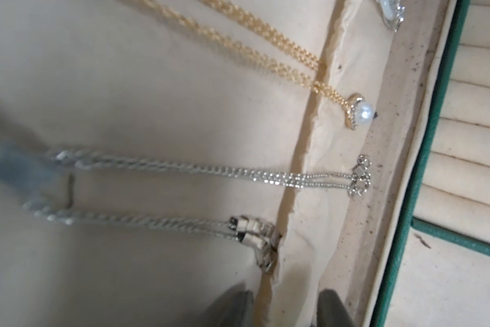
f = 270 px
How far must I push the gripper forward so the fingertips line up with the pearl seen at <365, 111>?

roughly 0.059 m

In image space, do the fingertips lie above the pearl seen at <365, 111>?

no

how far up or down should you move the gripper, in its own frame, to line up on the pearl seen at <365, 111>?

0.047 m up

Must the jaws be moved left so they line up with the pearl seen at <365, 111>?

no

